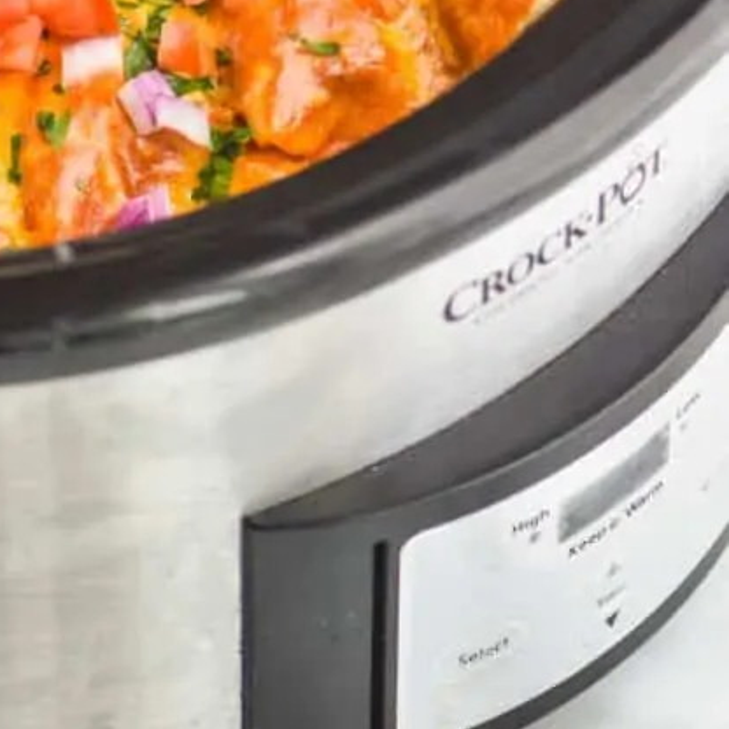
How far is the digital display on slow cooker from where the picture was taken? About 29.7 inches.
